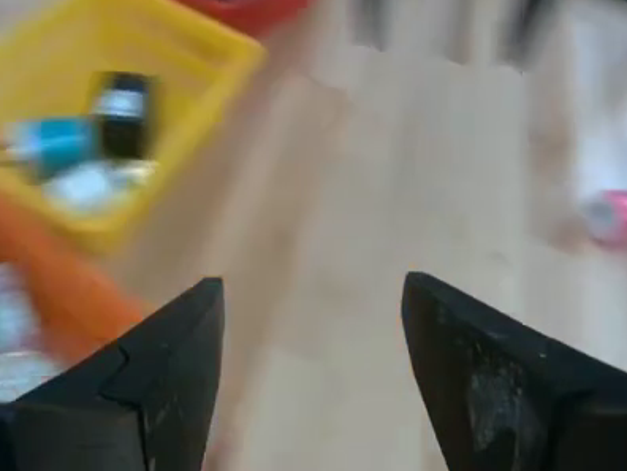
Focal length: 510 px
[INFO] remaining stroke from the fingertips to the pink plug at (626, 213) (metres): 0.206
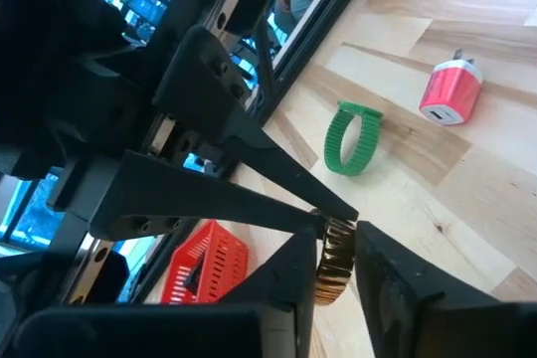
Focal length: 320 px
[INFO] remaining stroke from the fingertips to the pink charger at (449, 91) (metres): 0.124
